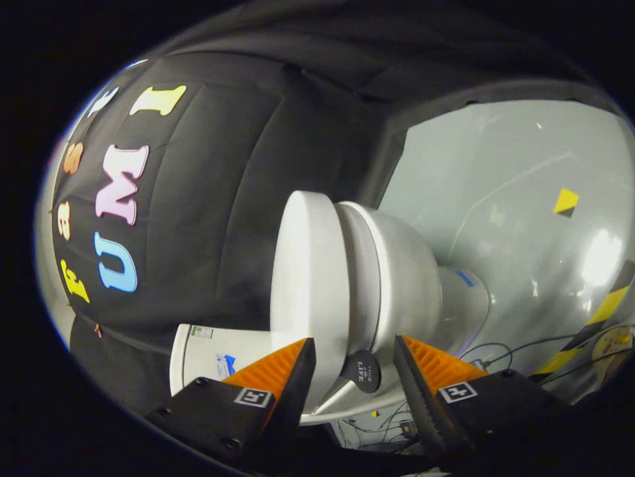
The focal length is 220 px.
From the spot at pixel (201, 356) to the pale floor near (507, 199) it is 83.6 centimetres.
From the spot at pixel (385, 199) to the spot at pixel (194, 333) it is 91.9 centimetres.
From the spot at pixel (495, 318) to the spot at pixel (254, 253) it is 87.7 centimetres.
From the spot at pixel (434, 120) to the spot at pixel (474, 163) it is 36.3 centimetres.
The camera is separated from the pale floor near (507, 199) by 31.0 centimetres.
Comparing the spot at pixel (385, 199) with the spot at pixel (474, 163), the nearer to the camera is the spot at pixel (474, 163).
